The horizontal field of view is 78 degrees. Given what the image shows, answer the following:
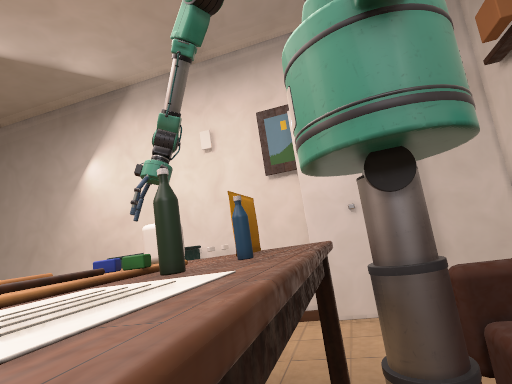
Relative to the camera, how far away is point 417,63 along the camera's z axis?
0.500 metres

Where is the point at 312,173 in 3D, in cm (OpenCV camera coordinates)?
(12.9, -4.2, 71.6)

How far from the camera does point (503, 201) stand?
2737 mm

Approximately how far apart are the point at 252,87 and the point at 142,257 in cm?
291.3

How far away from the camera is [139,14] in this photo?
9.535ft

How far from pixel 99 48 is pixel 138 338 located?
3.792 m

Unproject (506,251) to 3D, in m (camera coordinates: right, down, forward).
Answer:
(2.152, 0.511, 2.692)

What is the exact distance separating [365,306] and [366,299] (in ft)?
0.208

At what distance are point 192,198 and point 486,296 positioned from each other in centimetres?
293.2

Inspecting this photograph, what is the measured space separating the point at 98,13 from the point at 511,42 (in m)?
3.335

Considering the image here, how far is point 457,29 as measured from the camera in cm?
299.2

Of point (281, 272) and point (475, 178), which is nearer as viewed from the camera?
point (281, 272)

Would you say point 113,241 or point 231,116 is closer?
point 231,116

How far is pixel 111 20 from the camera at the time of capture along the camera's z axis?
292.8 centimetres

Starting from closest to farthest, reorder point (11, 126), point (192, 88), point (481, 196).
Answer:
point (481, 196), point (192, 88), point (11, 126)

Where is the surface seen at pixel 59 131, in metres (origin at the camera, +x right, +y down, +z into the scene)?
(-2.708, -0.834, 4.318)

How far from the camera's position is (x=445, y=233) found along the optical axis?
2.839 meters

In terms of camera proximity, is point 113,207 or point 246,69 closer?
point 246,69

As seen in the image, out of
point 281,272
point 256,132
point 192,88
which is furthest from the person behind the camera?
point 192,88

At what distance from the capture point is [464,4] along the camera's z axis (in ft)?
9.625

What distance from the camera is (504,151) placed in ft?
8.974

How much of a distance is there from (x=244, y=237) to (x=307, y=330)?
6.803 feet

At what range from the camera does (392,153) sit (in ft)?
1.902
